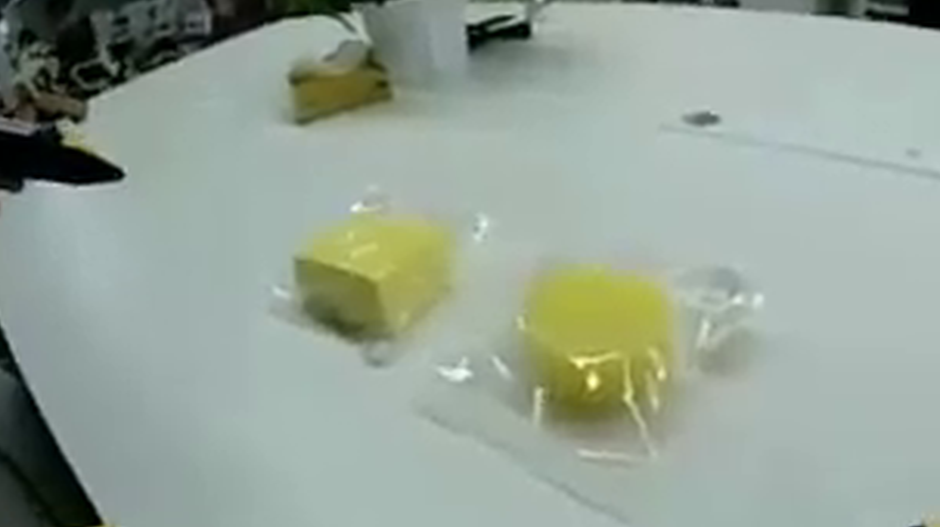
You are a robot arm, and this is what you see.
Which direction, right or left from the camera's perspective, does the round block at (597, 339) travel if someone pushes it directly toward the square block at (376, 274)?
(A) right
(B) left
(B) left
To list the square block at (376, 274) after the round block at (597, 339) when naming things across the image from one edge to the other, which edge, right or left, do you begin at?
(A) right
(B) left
(A) right
